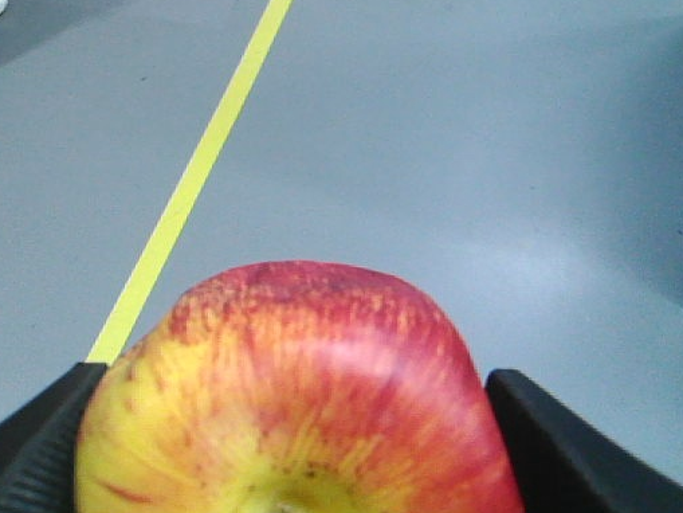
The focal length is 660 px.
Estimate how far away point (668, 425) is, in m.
1.10
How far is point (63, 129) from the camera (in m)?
1.58
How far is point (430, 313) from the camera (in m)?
0.11
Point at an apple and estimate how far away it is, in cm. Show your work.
Pixel: (295, 437)
Edges: (81, 426), (497, 426)
Span in pixels = 497 - 81 = 416 px
Physical span ≈ 6.5 cm
Distance = focal length · physical span / span in pixels = 660 · 6.5 / 416 = 10.3 cm
